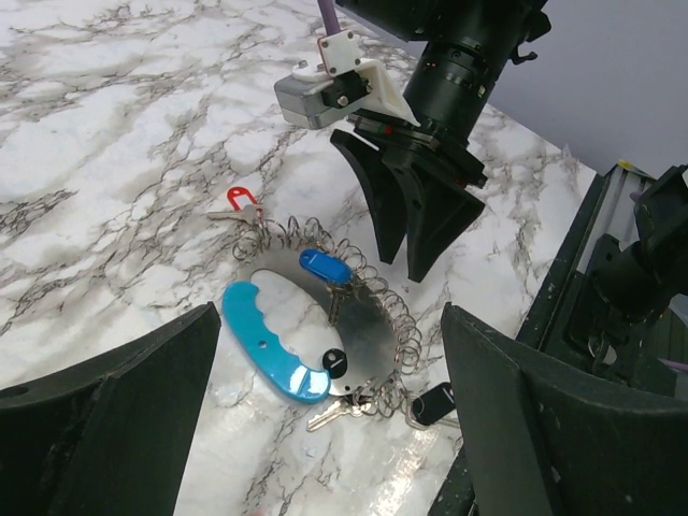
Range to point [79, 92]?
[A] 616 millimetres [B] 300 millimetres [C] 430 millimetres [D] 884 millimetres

C

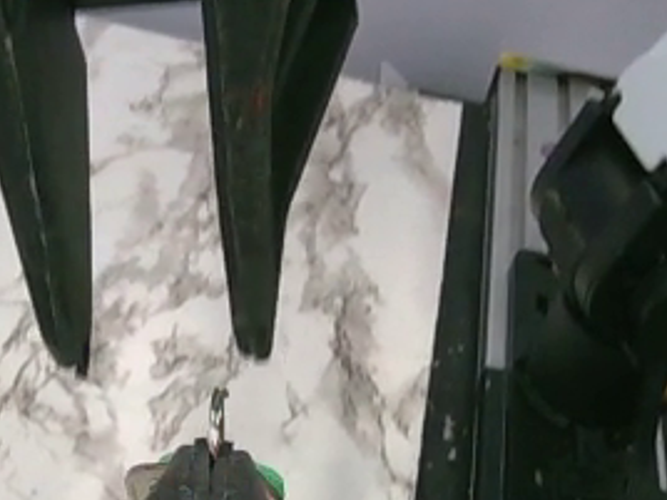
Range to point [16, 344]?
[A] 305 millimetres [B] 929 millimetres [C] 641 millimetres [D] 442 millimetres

D

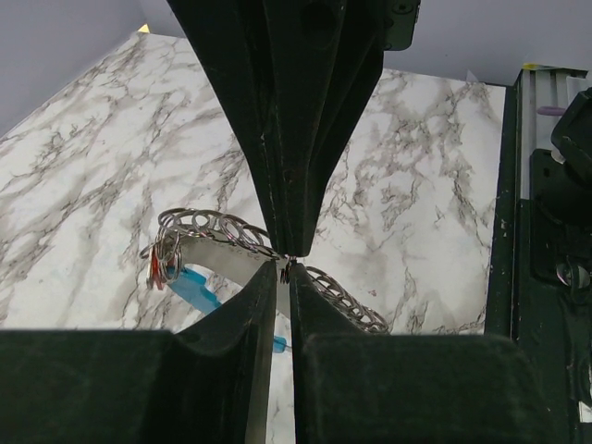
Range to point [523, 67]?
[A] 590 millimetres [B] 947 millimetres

A

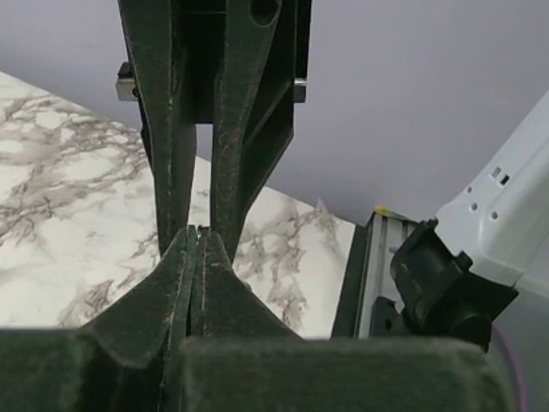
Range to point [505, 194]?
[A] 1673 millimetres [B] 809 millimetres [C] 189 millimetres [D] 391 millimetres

D

